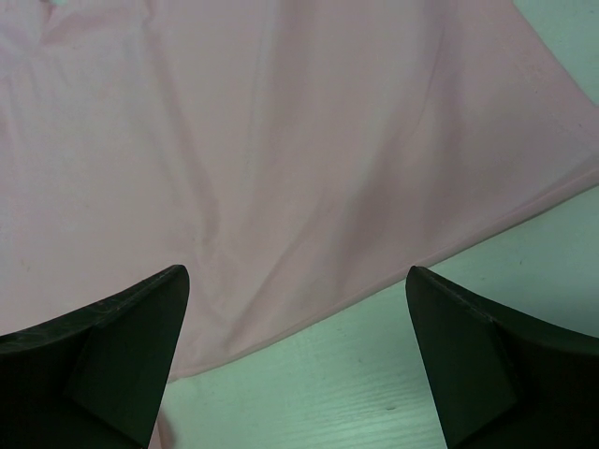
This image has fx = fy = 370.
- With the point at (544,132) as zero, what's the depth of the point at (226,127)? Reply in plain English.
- 9.6 centimetres farther.
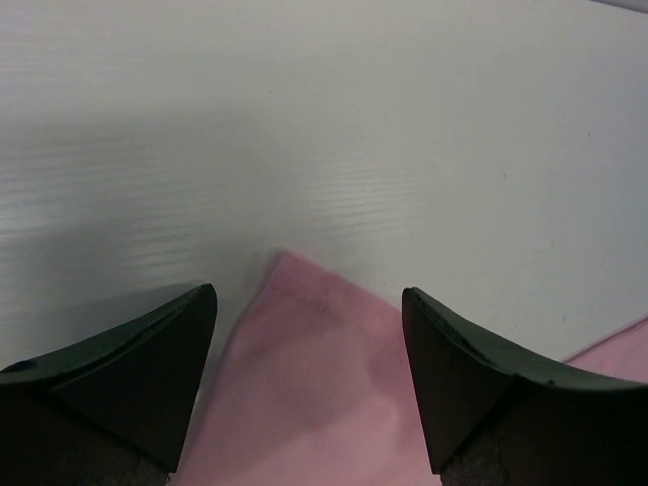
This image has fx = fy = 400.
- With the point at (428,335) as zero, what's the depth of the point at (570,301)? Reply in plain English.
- 16.8 centimetres farther.
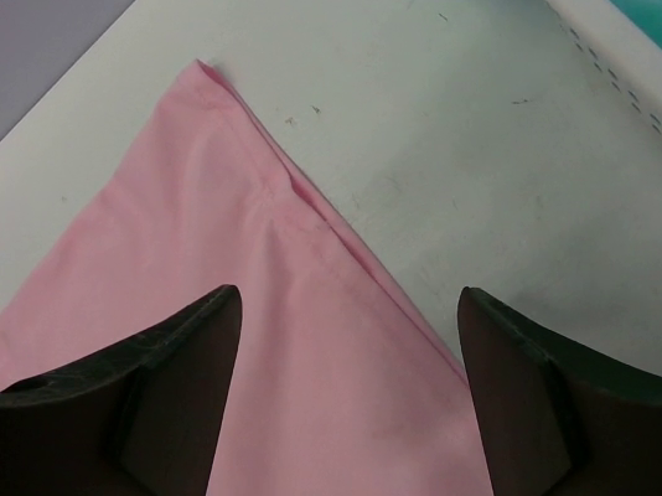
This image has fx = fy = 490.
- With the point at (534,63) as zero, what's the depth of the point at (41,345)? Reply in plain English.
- 10.9 centimetres farther.
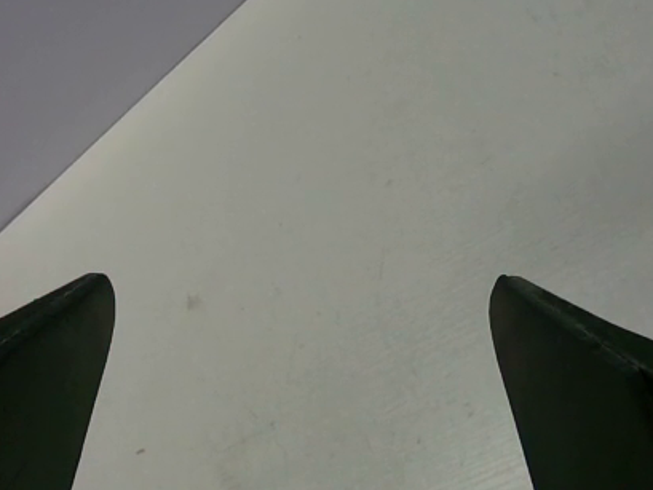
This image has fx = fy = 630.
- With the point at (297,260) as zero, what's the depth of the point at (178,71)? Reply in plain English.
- 16.0 centimetres farther.
